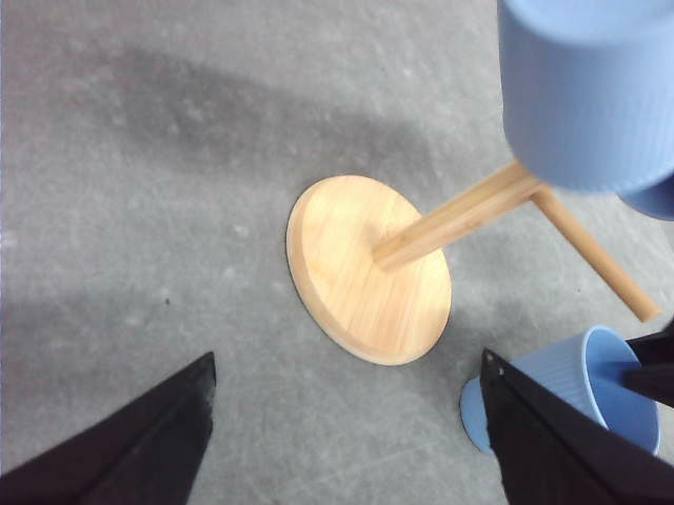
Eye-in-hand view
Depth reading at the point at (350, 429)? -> 0.302 metres
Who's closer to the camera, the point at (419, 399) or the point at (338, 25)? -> The point at (419, 399)
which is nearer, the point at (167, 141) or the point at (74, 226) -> The point at (74, 226)
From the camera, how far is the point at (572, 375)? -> 0.286 metres
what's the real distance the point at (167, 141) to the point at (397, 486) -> 0.266 metres
